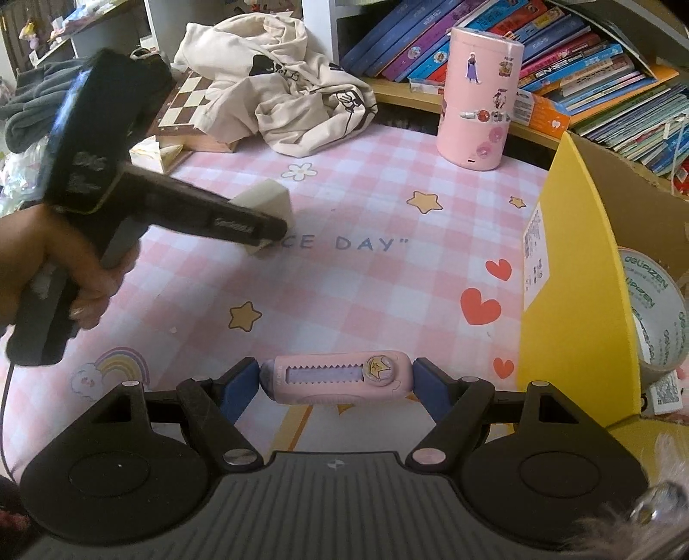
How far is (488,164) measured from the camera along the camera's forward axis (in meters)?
0.333

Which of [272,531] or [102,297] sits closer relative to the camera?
[272,531]

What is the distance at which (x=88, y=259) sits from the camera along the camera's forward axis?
0.130m

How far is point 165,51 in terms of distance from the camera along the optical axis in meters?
0.495

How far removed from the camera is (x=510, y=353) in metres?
0.206

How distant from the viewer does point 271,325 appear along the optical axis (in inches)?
9.12

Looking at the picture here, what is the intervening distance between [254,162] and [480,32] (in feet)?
1.019

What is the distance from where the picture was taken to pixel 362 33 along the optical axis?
0.395m

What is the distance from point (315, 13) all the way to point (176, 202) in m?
0.369

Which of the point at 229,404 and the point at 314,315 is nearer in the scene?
the point at 229,404

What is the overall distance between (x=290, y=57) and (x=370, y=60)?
161 millimetres

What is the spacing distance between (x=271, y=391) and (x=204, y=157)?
37.1cm

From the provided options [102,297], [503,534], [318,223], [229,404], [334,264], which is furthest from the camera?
[318,223]

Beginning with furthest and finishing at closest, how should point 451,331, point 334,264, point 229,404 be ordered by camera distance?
point 334,264, point 451,331, point 229,404

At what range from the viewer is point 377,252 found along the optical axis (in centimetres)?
26.9

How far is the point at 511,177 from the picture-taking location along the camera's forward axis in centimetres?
33.5

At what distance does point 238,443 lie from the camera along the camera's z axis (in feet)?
0.204

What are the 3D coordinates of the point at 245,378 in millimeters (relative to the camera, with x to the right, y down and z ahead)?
(-35, 36, 121)

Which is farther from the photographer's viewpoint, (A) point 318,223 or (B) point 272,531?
(A) point 318,223

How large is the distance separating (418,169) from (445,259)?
5.44 inches

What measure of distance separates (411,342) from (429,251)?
0.089m

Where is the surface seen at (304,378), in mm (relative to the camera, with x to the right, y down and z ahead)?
(-13, 40, 136)

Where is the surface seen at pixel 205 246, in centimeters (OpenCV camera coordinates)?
(-12.0, -3.8, 28.5)
